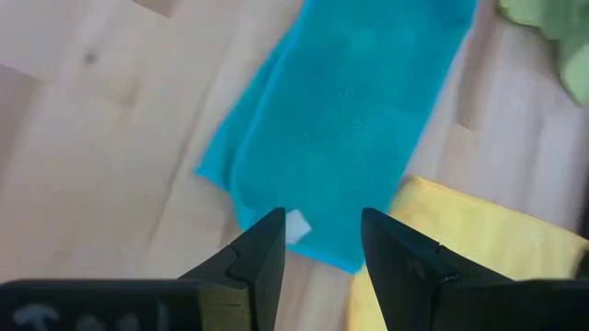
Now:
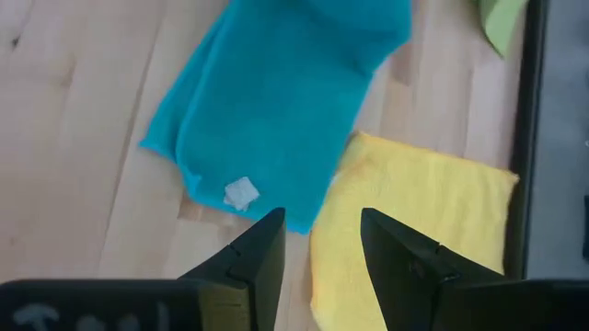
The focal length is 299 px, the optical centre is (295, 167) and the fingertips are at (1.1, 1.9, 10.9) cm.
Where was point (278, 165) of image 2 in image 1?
[331, 200]
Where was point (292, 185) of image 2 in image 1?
[343, 223]
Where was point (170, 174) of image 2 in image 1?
[222, 205]
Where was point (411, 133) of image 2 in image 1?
[470, 184]
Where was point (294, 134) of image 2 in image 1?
[350, 171]
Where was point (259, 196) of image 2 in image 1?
[311, 230]
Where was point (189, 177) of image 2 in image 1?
[239, 208]
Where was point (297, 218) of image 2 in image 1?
[345, 258]
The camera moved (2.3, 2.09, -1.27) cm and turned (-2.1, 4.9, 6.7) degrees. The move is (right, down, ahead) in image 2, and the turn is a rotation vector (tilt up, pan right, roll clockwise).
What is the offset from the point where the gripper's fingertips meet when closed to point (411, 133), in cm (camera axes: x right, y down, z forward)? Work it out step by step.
Same point in image 1: (470, 184)
Lens distortion: small
Without the rotation = (470, 184) rotated by (2.1, -4.9, -6.7) degrees = (437, 154)
Disparity in x = 437 - 411 = 26 px
Pixels from centre = 437 - 295 = 142 px
Depth = (focal length · move right - pixels from centre · move ahead) / disparity = (299 · 2.3 - 142 · (-1.27)) / 26 = (687.7 - (-180.34)) / 26 = 868.04 / 26 = 33.4 cm
Right of the camera = (x - centre x) · depth / focal length = (411 - 295) · 33.4 / 299 = 13.0 cm
Down from the camera = (y - centre y) · depth / focal length = (133 - 167) · 33.4 / 299 = -3.8 cm
Offset = (right, down, depth) - fingertips = (13.0, -3.8, 33.4) - (1.1, 1.9, 10.9) = (11.9, -5.7, 22.5) cm
Is that point where the fingertips would close? no
